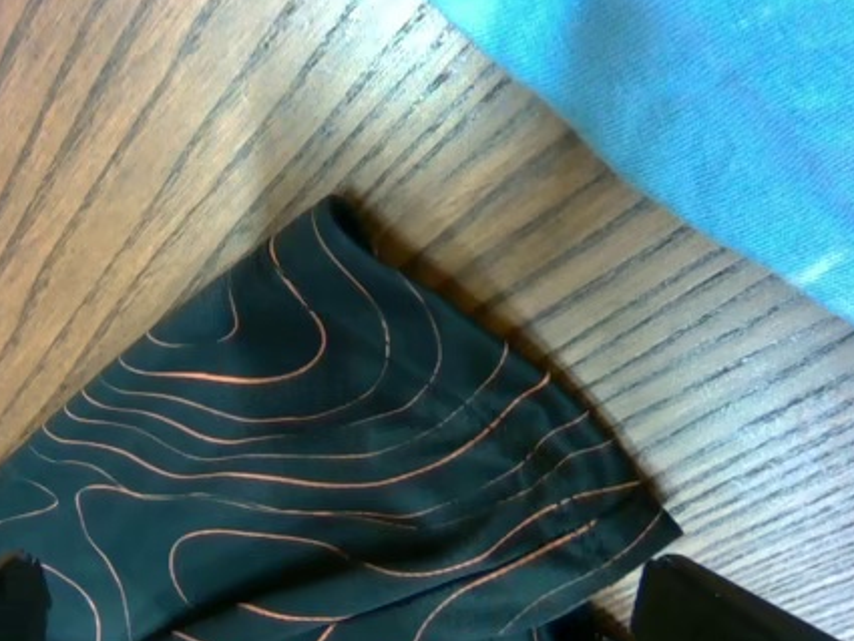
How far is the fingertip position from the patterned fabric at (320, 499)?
74 millimeters.
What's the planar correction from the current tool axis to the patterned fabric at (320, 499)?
5 millimeters left and 34 millimeters down.
